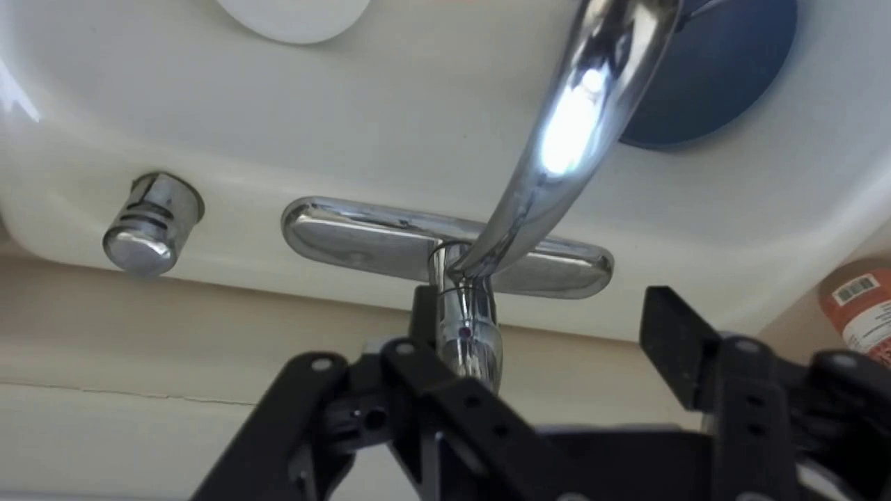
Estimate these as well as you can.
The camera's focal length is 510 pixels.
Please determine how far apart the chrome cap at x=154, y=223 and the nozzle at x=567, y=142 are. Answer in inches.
That's roughly 10.2 in.
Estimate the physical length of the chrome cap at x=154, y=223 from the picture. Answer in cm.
Roughly 6.6 cm.
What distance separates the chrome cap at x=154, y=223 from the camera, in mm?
Around 306 mm.
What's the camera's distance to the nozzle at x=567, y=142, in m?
Roughly 0.162 m from the viewpoint.
